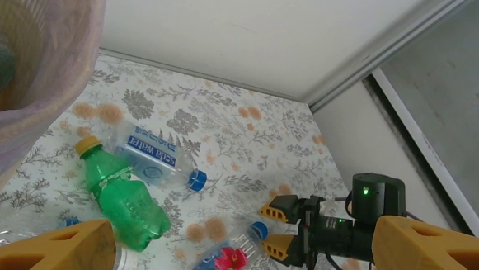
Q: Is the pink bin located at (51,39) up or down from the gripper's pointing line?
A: Up.
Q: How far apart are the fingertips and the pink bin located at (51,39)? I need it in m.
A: Roughly 0.20m.
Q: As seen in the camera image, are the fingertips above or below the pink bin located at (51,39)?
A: Below.
